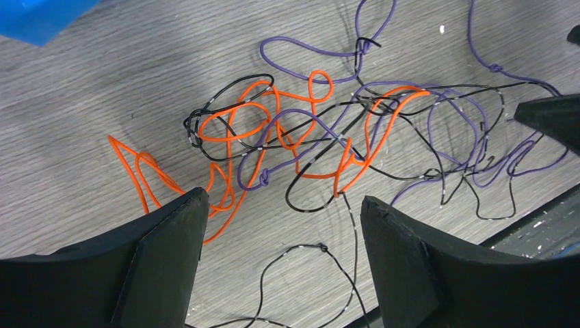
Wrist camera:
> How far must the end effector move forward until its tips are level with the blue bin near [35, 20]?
19 millimetres
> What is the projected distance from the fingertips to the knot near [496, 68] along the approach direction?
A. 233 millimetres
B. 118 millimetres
B. 118 millimetres
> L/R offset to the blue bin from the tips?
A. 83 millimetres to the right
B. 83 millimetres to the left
B. 83 millimetres to the left
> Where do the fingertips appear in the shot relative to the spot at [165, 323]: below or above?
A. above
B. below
A. above
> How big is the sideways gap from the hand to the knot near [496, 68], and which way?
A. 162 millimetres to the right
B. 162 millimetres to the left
A. 162 millimetres to the right
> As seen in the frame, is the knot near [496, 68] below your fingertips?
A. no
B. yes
A. no
